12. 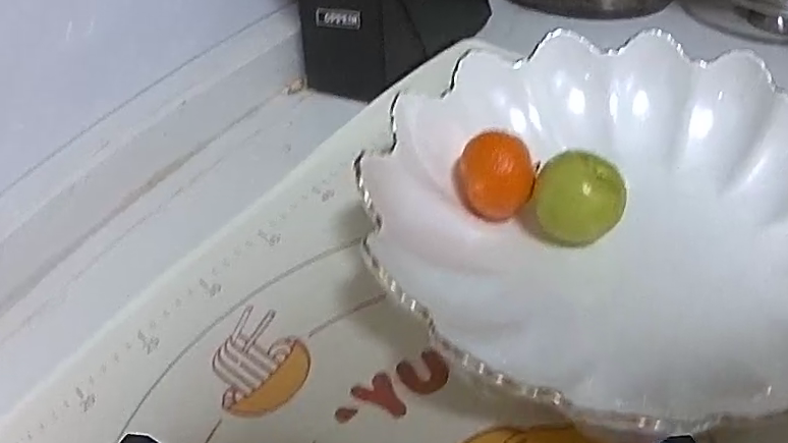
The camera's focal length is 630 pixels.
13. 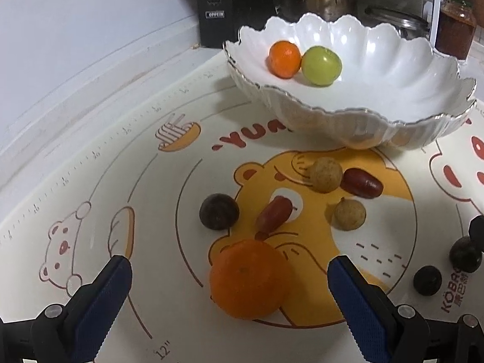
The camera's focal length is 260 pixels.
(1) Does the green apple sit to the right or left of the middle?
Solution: right
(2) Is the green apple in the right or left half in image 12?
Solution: right
